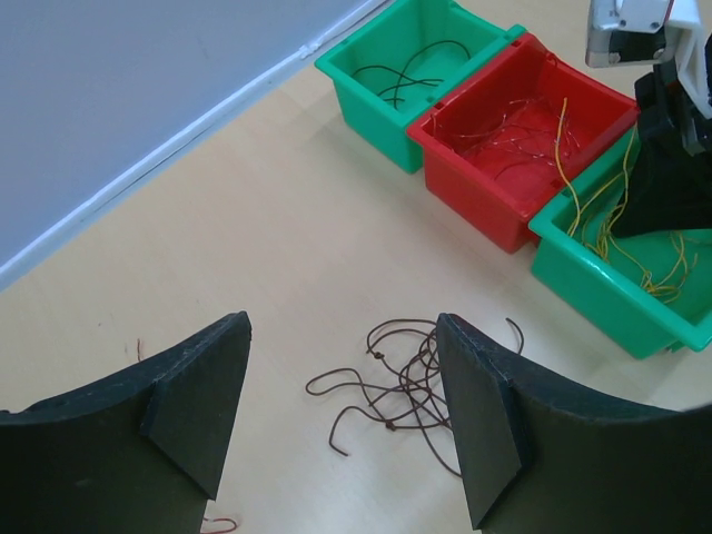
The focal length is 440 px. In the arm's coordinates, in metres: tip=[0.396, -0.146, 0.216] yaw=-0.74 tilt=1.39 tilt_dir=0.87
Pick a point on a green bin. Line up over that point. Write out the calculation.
Green bin: at (434, 41)
Where the gripper would land: (406, 419)
Offset right in the image ≈ 0.055 m
Offset up in the image ≈ 0.379 m
Image right, in the arm's axes = (cos(yaw), sin(yaw)) = (cos(-0.74), sin(-0.74)) = (0.738, -0.674)
Image up, in the arm's axes = (-sin(yaw), cos(yaw)) = (0.674, 0.738)
Move = offset right × image right + offset up × image up = 0.055 × (0.738, -0.674) + 0.379 × (0.674, 0.738) = (0.296, 0.243) m
New position = tip + move = (0.396, -0.146) + (0.296, 0.243) = (0.692, 0.097) m
Distance to move = √(0.296² + 0.243²) = 0.383 m
Already lined up (within 0.02 m)? 0.383 ≥ 0.02, so no
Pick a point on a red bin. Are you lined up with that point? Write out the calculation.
Red bin: at (487, 138)
Where the gripper would land: (406, 419)
Offset right in the image ≈ 0.092 m
Offset up in the image ≈ 0.246 m
Image right, in the arm's axes = (cos(yaw), sin(yaw)) = (cos(-0.74), sin(-0.74)) = (0.738, -0.674)
Image up, in the arm's axes = (-sin(yaw), cos(yaw)) = (0.674, 0.738)
Move = offset right × image right + offset up × image up = 0.092 × (0.738, -0.674) + 0.246 × (0.674, 0.738) = (0.234, 0.120) m
New position = tip + move = (0.396, -0.146) + (0.234, 0.120) = (0.630, -0.026) m
Distance to move = √(0.234² + 0.120²) = 0.263 m
Lined up (within 0.02 m)? 0.263 ≥ 0.02, so no
